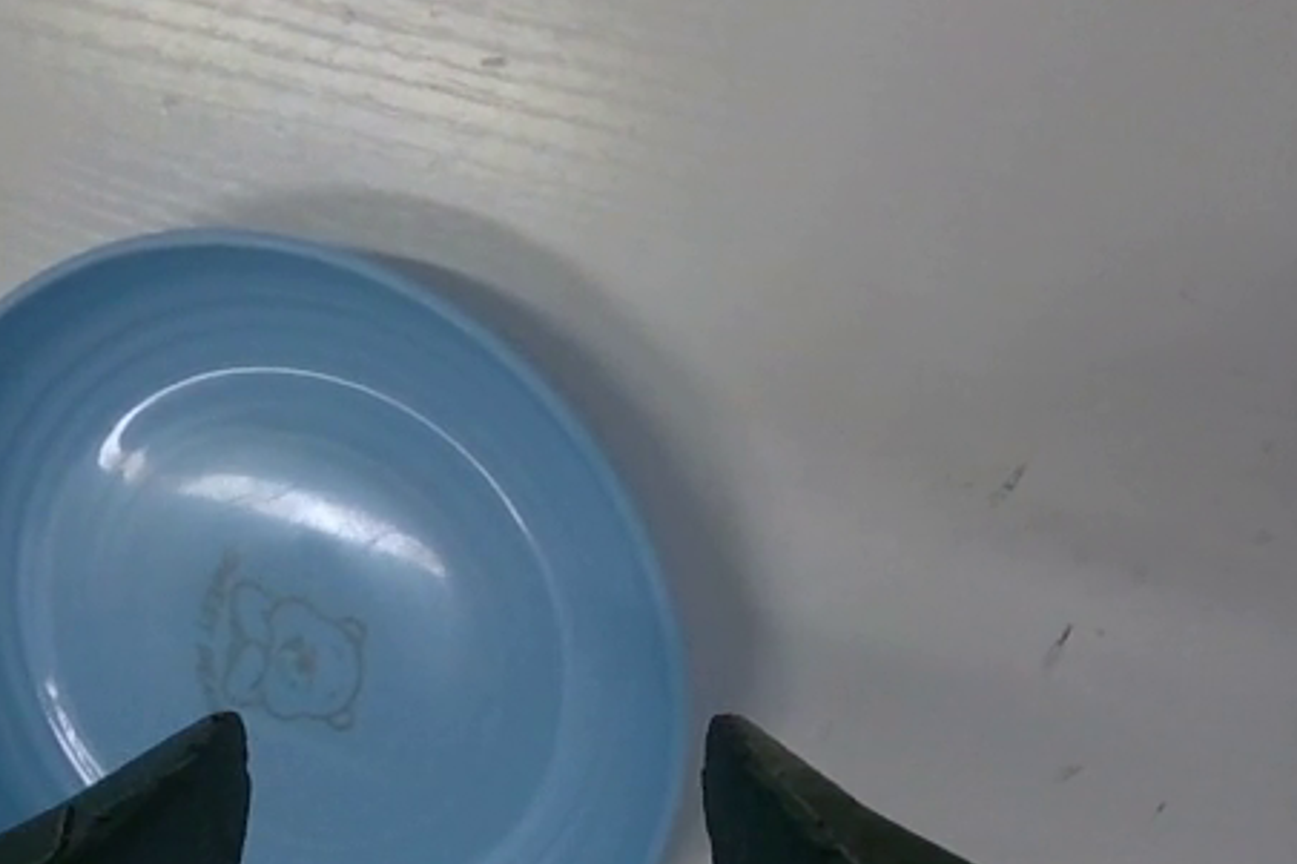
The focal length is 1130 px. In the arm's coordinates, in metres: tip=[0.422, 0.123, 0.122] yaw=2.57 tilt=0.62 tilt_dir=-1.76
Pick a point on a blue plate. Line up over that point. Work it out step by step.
Blue plate: pixel (222, 472)
Spot straight below the gripper: (605, 556)
Error right in the image ≈ -0.094 m
Error up in the image ≈ 0.011 m
Image right, in the arm's axes = (cos(yaw), sin(yaw)) = (cos(2.57), sin(2.57)) = (-0.841, 0.541)
Image up, in the arm's axes = (-sin(yaw), cos(yaw)) = (-0.541, -0.841)
Move = error right × image right + error up × image up = -0.094 × (-0.841, 0.541) + 0.011 × (-0.541, -0.841) = (0.073, -0.060) m
Goal = tip + move = (0.422, 0.123) + (0.073, -0.060) = (0.495, 0.063) m
Length of the move = √(0.073² + (-0.060)²) = 0.094 m
Lined up before moving (within 0.02 m)? 0.094 ≥ 0.02, so no
